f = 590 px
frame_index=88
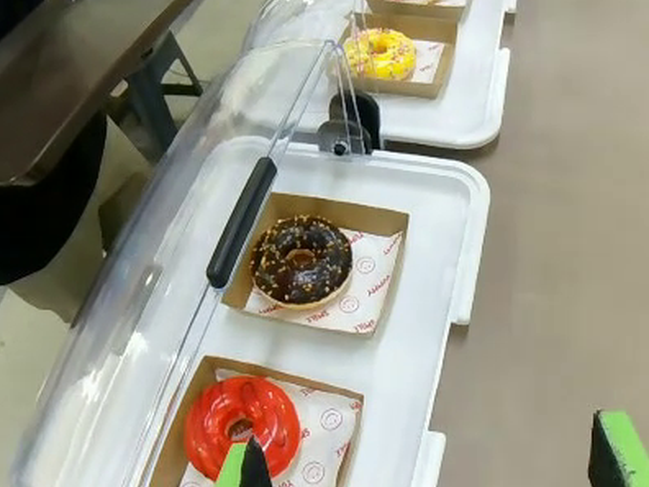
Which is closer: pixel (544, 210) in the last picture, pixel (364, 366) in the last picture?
Pixel (364, 366) in the last picture
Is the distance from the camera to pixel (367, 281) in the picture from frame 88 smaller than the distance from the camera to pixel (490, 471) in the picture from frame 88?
No
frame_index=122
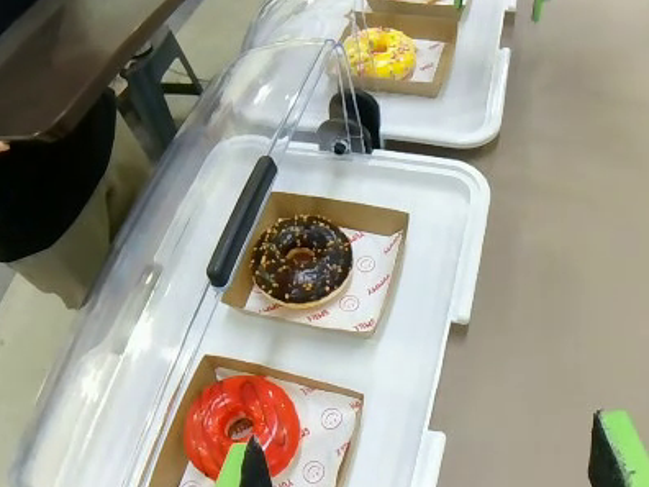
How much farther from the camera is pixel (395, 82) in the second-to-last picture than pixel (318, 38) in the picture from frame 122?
7.2 inches
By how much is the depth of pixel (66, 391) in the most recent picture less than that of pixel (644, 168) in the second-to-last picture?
9.8 inches
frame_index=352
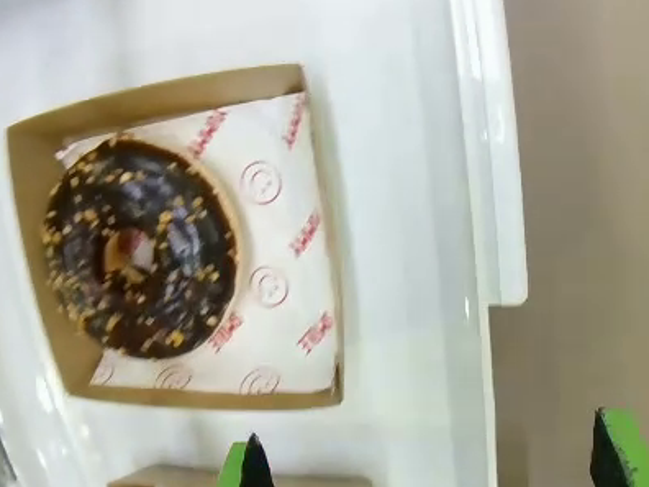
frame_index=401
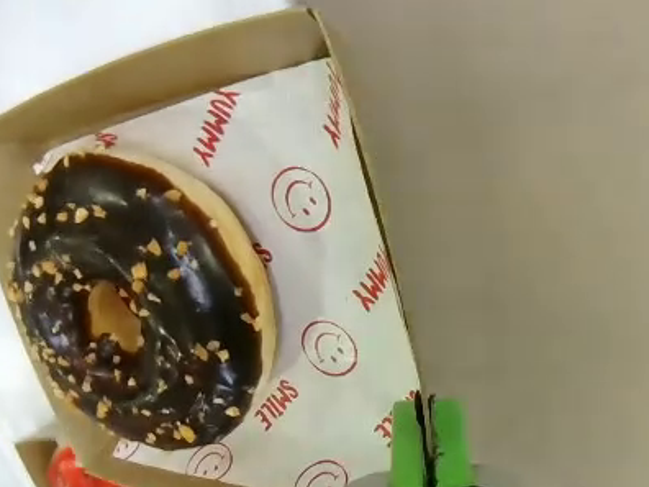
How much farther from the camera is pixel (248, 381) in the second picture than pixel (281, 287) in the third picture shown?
8.4 inches
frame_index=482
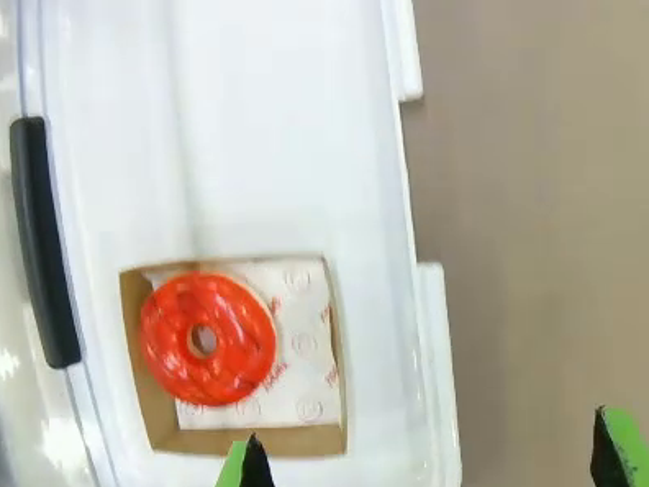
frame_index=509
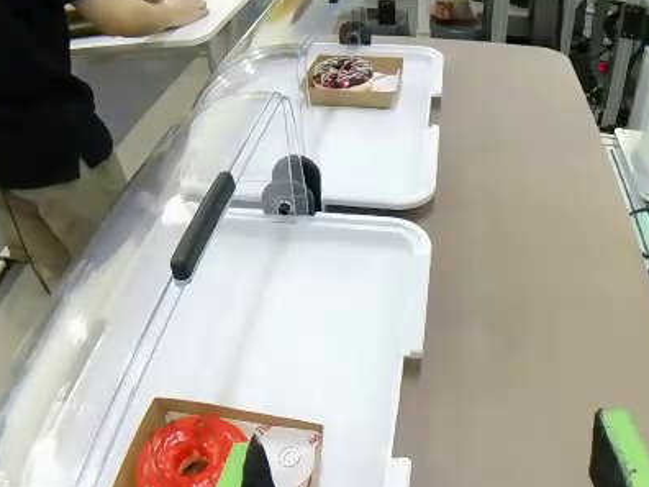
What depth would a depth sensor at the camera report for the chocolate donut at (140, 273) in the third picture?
Around 9.5 inches
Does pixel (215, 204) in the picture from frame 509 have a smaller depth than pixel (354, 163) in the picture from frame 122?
Yes
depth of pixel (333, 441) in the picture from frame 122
Around 17.9 inches
